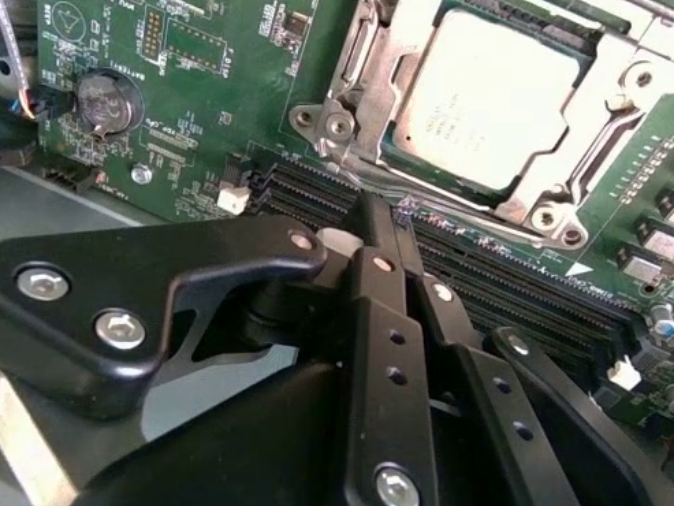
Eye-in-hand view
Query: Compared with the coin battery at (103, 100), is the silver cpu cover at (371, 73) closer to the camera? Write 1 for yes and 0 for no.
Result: 1
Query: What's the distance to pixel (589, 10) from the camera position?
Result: 13.8 centimeters
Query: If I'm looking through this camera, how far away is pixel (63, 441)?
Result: 6.4 centimeters
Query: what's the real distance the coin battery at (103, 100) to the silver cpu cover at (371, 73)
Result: 9.4 centimeters
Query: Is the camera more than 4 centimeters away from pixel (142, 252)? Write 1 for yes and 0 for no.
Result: 1
